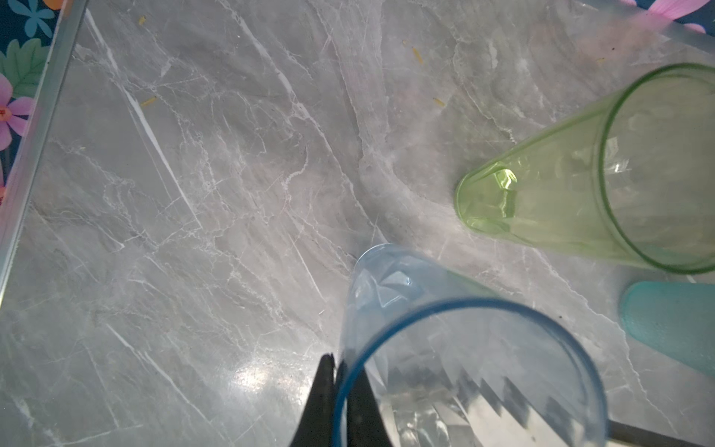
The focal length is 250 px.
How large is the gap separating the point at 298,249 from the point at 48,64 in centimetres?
27.2

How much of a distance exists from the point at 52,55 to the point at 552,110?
47.2cm

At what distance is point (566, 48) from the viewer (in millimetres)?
250

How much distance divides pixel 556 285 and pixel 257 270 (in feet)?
0.963

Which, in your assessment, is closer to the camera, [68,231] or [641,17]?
[68,231]

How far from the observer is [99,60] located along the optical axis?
0.224 meters

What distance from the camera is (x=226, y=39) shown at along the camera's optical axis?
0.756 ft

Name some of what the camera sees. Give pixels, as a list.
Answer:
- pale blue tumbler (386, 302)

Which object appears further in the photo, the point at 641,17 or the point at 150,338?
the point at 641,17

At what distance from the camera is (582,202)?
0.361ft

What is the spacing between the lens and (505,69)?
0.809 ft

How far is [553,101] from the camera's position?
0.819ft

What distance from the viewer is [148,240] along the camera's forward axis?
226mm

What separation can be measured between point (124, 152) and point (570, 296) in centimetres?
44.3

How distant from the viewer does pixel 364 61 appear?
23.8 centimetres

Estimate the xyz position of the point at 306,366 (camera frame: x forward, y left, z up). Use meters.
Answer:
(0.234, 0.034, -0.123)

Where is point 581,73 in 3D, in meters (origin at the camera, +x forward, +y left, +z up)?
(0.251, -0.239, 0.143)
